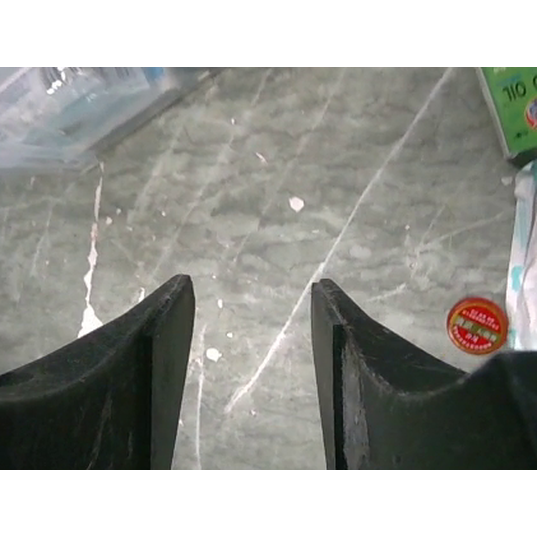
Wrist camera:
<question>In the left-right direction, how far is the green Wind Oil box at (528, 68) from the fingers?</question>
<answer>11 cm right</answer>
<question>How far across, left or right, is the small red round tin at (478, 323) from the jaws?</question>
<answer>10 cm right</answer>
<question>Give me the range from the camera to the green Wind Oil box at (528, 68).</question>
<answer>20 cm</answer>
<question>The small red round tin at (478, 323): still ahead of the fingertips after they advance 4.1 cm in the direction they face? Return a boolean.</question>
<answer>false</answer>
